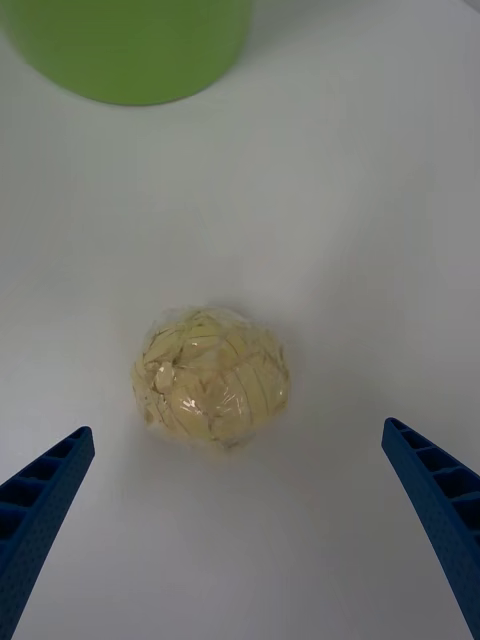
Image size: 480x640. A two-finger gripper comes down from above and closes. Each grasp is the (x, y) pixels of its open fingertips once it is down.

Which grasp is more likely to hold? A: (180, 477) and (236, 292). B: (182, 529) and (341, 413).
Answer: A

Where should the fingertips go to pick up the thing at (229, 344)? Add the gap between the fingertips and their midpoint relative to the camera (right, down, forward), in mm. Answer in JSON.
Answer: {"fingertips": [[190, 297], [230, 474]], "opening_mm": 80, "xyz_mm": [-11, 27, 176]}

